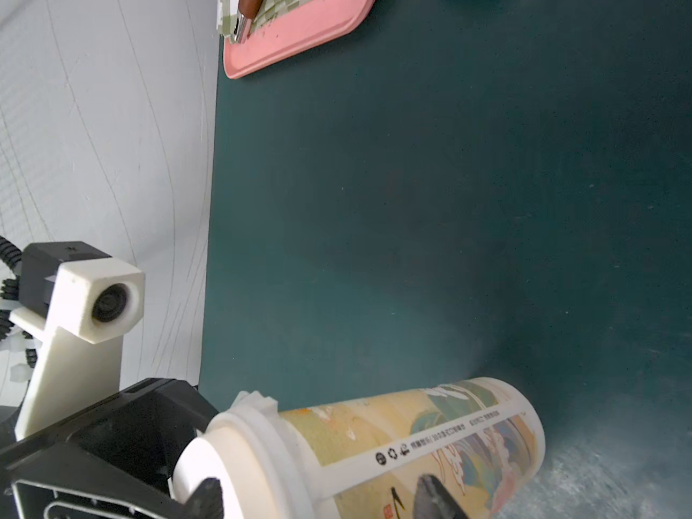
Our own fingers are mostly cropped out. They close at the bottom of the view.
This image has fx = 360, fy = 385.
depth of the cup
Use a full sentence.
The camera is separated from the cup by 4.7 inches.
